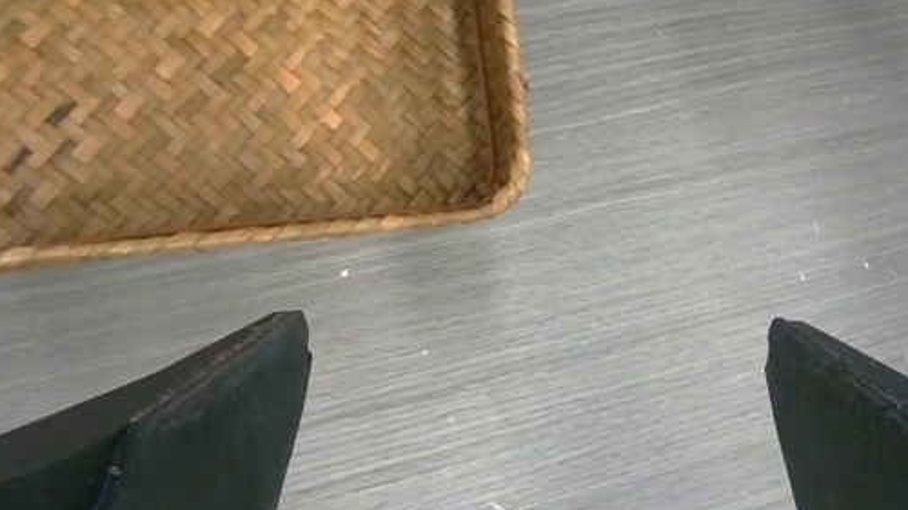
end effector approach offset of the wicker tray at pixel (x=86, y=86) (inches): 6
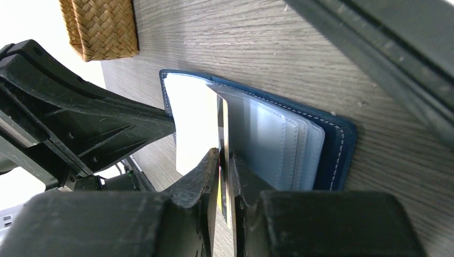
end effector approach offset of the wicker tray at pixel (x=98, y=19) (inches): 7
